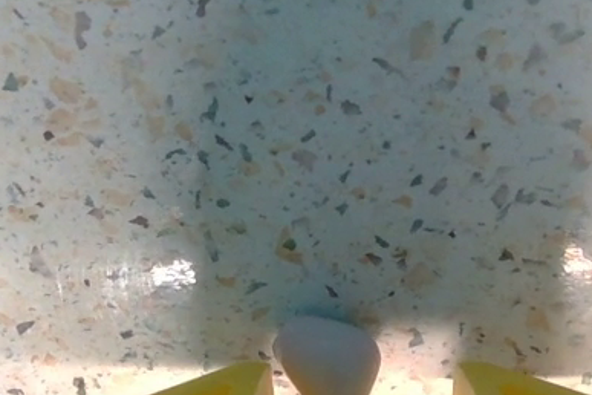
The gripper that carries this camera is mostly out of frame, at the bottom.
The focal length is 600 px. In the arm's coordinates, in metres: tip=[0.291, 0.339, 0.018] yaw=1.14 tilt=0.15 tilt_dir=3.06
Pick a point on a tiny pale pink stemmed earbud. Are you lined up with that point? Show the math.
Tiny pale pink stemmed earbud: pixel (326, 369)
Where the gripper would land: (362, 392)
Error right in the picture: about -0.006 m
Error up in the picture: about 0.005 m
Picture right, in the arm's axes = (cos(yaw), sin(yaw)) = (cos(1.14), sin(1.14)) = (0.418, 0.909)
Picture up, in the arm's axes = (-sin(yaw), cos(yaw)) = (-0.909, 0.418)
Move = error right * picture right + error up * picture up = -0.006 * (0.418, 0.909) + 0.005 * (-0.909, 0.418) = (-0.007, -0.003) m
New position = tip + move = (0.291, 0.339) + (-0.007, -0.003) = (0.284, 0.336) m
Distance to move = sqrt((-0.007)^2 + (-0.003)^2) = 0.008 m
Lined up (within 0.02 m)? 0.008 < 0.02, so yes
